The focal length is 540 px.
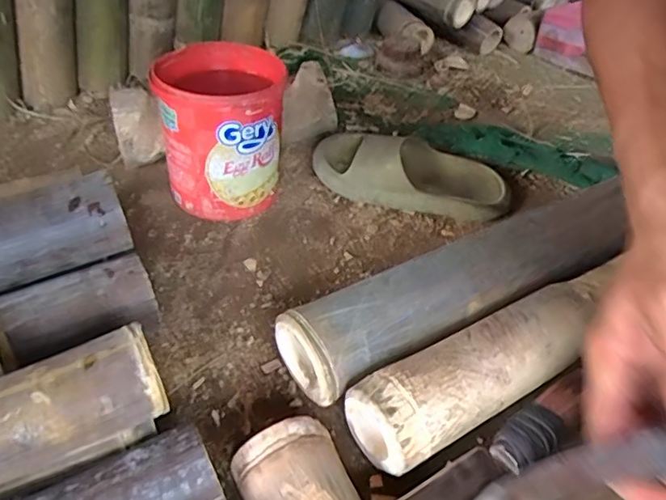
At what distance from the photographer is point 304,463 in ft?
1.24

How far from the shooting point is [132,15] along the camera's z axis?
0.77 metres

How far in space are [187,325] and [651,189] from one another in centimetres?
41.3

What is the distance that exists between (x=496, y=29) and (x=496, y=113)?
9.38 inches

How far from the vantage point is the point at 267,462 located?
38.0 cm

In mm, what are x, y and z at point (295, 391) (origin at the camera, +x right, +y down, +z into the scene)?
(-34, 126, 484)

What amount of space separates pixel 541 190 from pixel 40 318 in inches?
23.95

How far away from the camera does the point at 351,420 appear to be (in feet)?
1.42

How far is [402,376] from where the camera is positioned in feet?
1.35

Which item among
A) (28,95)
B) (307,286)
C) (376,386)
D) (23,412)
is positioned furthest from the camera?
(28,95)

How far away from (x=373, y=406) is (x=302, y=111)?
46.6cm

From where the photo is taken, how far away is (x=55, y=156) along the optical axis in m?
0.69

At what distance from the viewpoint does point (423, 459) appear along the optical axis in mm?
402

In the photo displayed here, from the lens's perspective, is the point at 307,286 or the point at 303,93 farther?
the point at 303,93

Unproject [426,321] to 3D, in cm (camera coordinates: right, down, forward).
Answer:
(8.0, 6.1, 46.5)

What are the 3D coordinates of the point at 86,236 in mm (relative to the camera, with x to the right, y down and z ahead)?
(-204, -11, 449)

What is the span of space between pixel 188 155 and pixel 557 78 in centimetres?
70.1

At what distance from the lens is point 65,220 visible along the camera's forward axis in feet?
1.45

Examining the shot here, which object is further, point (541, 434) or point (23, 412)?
point (541, 434)

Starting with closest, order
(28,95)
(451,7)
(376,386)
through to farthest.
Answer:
(376,386)
(28,95)
(451,7)

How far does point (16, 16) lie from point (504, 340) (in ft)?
2.24

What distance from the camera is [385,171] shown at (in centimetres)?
64.8

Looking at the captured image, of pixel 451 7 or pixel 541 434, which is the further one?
pixel 451 7
